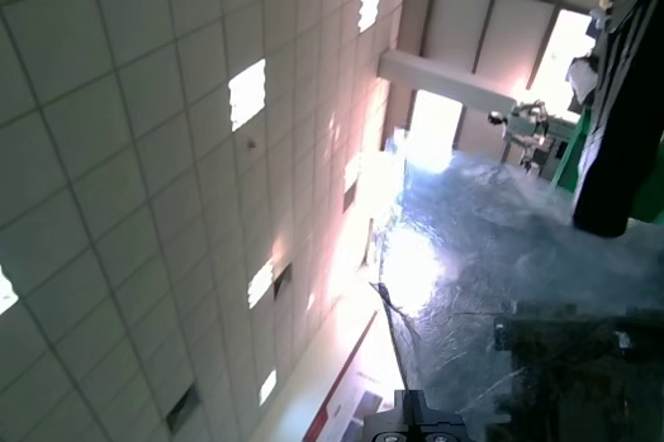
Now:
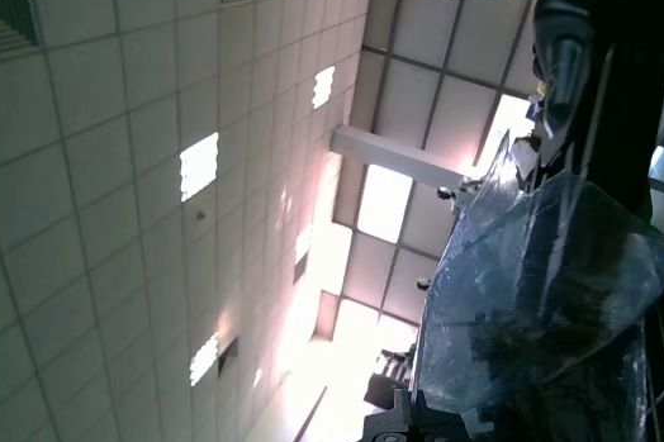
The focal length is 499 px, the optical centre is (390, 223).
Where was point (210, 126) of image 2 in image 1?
[257, 52]
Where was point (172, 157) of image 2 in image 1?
[221, 86]
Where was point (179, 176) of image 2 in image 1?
[228, 105]
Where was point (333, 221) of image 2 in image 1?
[381, 149]
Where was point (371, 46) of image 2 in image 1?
out of view
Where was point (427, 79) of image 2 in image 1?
out of view
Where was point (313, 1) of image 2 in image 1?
out of view
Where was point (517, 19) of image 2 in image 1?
out of view
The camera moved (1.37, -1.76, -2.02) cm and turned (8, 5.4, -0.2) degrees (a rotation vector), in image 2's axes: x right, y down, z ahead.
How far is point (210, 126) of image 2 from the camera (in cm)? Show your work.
Same point in image 1: (257, 52)
Lens distortion: small
Corrected for the turn = (257, 52) rotated by (-8, -5.4, 0.2) degrees = (212, 122)
Shift in y = 122 - 126 = -4 px, too small to triangulate
Estimated depth ~ 321.0 cm
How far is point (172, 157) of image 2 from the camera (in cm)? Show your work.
Same point in image 1: (221, 86)
Lens distortion: small
Corrected for the turn = (221, 86) rotated by (-8, -5.4, 0.2) degrees = (173, 154)
Shift in y = 154 - 157 = -3 px, too small to triangulate
Estimated depth ~ 295.5 cm
